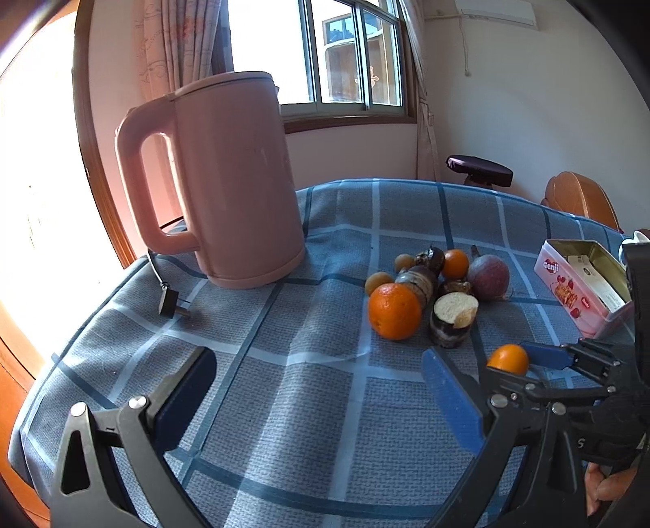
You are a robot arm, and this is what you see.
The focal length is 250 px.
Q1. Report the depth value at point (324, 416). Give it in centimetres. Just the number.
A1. 14.8

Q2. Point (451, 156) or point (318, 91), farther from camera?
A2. point (451, 156)

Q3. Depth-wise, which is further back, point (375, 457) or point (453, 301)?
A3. point (453, 301)

